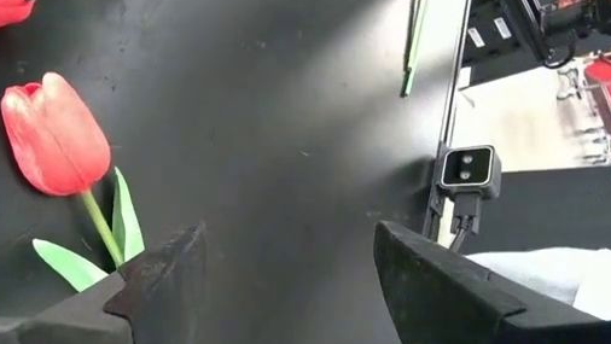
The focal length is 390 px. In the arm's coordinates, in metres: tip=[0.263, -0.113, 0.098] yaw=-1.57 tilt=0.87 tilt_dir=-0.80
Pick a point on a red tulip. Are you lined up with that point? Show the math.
Red tulip: pixel (53, 134)
Spot straight below the gripper: (133, 248)
Error right in the picture ≈ -0.046 m
Error up in the picture ≈ 0.044 m
Picture right, in the arm's axes = (cos(yaw), sin(yaw)) = (cos(-1.57), sin(-1.57)) = (0.001, -1.000)
Picture up, in the arm's axes = (-sin(yaw), cos(yaw)) = (1.000, 0.001)
Move = error right × picture right + error up × picture up = -0.046 × (0.001, -1.000) + 0.044 × (1.000, 0.001) = (0.044, 0.046) m
Goal = tip + move = (0.263, -0.113) + (0.044, 0.046) = (0.307, -0.067) m
Distance to move = √(0.044² + 0.046²) = 0.064 m
Lined up (within 0.02 m)? 0.064 ≥ 0.02, so no
